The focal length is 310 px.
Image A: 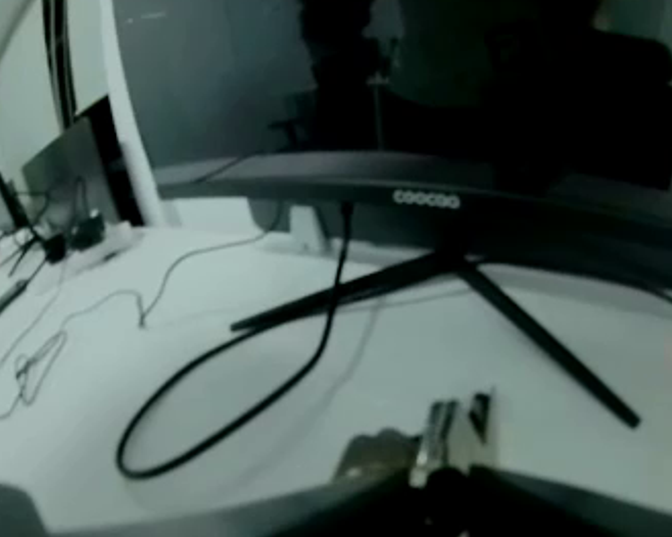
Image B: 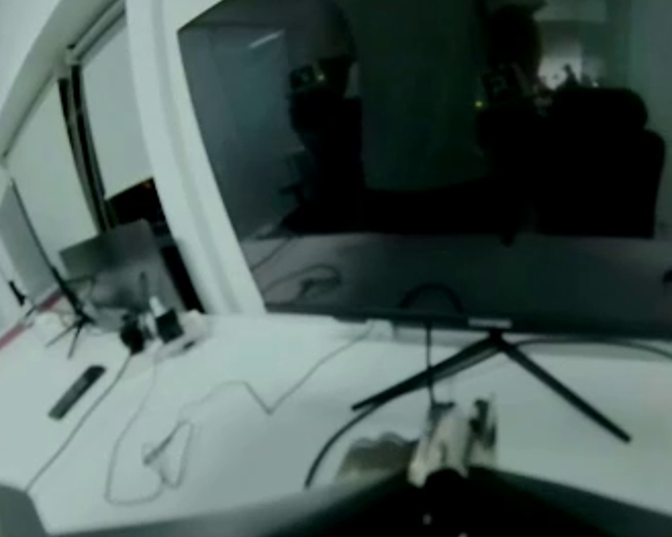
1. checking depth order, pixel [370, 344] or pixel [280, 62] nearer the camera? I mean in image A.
pixel [280, 62]
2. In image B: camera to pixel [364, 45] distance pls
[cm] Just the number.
22.7
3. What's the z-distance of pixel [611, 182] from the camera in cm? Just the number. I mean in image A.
12.2
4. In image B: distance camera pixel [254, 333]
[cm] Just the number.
62.3
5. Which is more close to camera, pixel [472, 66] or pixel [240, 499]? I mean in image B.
pixel [472, 66]
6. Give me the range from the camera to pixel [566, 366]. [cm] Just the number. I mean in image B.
30.9
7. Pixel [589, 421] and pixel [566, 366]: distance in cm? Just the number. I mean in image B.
9.4
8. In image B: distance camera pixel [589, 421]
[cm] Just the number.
22.9
